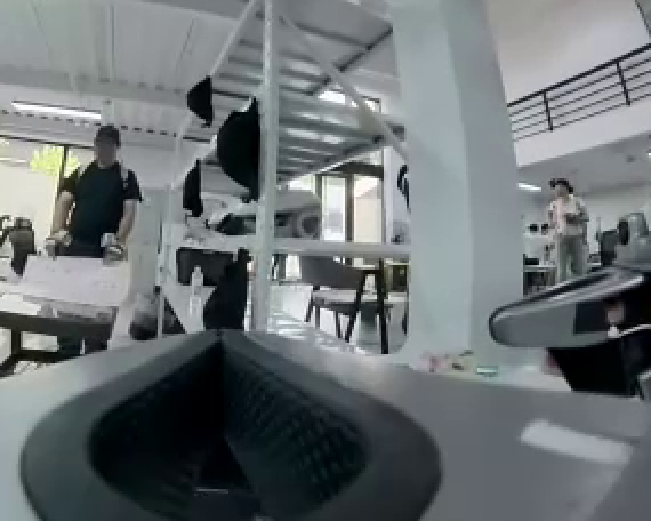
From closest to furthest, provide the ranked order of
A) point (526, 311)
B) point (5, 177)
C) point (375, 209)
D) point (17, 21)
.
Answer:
1. point (526, 311)
2. point (17, 21)
3. point (5, 177)
4. point (375, 209)

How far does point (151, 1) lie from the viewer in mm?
1773

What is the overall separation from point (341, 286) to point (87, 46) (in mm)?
3351

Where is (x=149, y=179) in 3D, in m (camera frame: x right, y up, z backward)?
(-2.676, 1.175, -4.711)

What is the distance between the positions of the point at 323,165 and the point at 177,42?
7.522 ft

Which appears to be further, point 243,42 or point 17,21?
point 17,21

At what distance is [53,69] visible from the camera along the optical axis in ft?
8.952

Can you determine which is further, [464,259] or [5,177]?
[5,177]

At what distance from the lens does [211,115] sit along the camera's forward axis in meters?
1.436

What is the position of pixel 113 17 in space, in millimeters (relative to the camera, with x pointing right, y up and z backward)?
(-1773, 2086, -2082)

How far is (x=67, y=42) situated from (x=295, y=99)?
325.4 centimetres

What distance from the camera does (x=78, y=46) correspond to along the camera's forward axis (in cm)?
241.6

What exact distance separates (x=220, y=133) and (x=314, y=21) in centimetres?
71.2

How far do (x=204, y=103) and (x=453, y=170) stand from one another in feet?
3.739

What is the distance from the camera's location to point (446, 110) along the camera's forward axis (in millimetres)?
905

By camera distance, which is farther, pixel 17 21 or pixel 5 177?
pixel 5 177

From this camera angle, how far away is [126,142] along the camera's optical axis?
4.466 metres

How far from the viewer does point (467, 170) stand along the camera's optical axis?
873 millimetres

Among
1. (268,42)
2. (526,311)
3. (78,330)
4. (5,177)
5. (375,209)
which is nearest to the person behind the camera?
(526,311)

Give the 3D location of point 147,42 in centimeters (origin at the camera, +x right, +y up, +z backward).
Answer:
(-166.5, 210.1, -256.6)

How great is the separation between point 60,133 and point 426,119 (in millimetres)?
5054

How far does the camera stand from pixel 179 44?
268.4cm

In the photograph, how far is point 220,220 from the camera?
4.522ft
